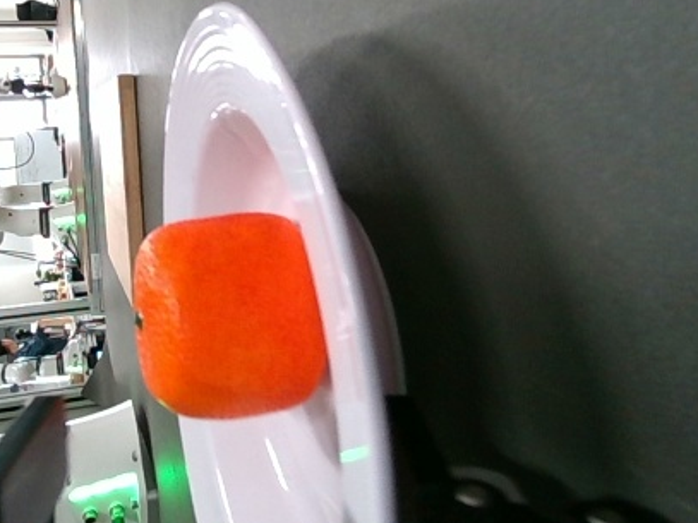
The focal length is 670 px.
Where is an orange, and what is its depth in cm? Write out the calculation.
Location: (230, 324)
Edge pixels: (213, 218), (241, 415)
Size in the image = sqrt((241 - 213)^2 + (415 - 218)^2) = 199 px
Actual size: about 5.3 cm
Depth = focal length * actual size / size in the image = 670 * 5.3 / 199 = 17.8 cm
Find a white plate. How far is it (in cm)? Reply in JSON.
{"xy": [294, 499], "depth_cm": 21.8}
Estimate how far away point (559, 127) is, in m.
0.113
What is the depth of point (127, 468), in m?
0.766
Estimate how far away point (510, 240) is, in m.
0.127
